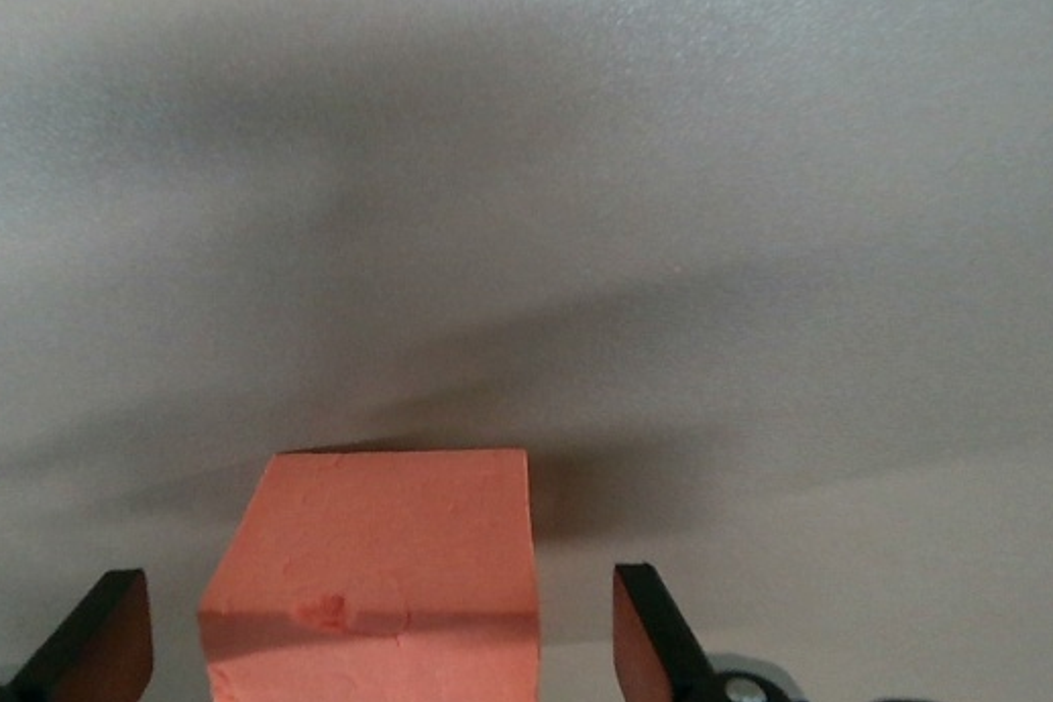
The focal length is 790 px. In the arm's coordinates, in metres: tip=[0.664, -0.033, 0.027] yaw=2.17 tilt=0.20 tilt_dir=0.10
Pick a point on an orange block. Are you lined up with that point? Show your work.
Orange block: at (369, 611)
Going straight down, the gripper lands at: (382, 580)
Error right in the picture ≈ 0.001 m
Error up in the picture ≈ 0.007 m, ignoring height (the point only appears below the landing spot because of the viewpoint)
Picture right, in the arm's axes = (cos(yaw), sin(yaw)) = (cos(2.17), sin(2.17)) = (-0.564, 0.826)
Picture up, in the arm's axes = (-sin(yaw), cos(yaw)) = (-0.826, -0.564)
Move = error right * picture right + error up * picture up = 0.001 * (-0.564, 0.826) + 0.007 * (-0.826, -0.564) = (-0.006, -0.003) m
New position = tip + move = (0.664, -0.033) + (-0.006, -0.003) = (0.658, -0.036) m
Length of the move = sqrt((-0.006)^2 + (-0.003)^2) = 0.007 m
Lined up (within 0.02 m)? 0.007 < 0.02, so yes
